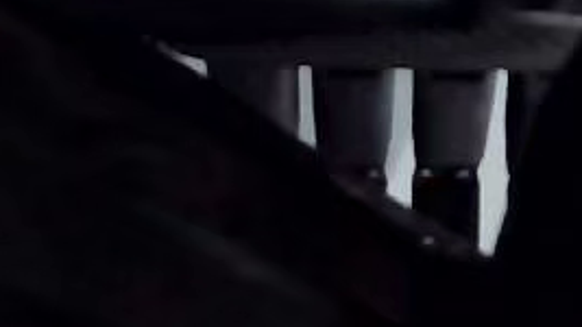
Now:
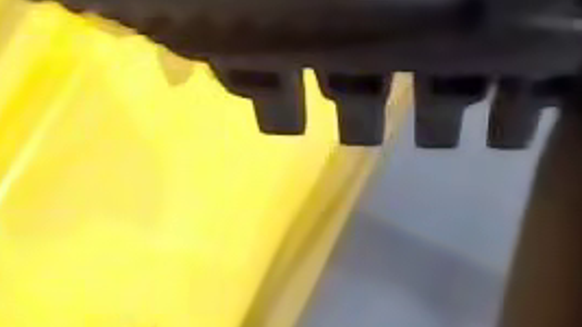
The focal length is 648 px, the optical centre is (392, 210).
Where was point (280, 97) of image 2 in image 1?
on the gripper
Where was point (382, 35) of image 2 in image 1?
on the gripper
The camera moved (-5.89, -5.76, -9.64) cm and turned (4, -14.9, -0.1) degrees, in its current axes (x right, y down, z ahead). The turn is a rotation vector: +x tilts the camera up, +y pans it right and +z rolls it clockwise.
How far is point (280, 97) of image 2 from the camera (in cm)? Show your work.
In image 1: it moves with the camera, so can't triangulate
Depth by eye ≈ 11.3 cm
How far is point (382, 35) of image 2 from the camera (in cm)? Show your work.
In image 1: it moves with the camera, so can't triangulate
Depth by eye ≈ 6.1 cm
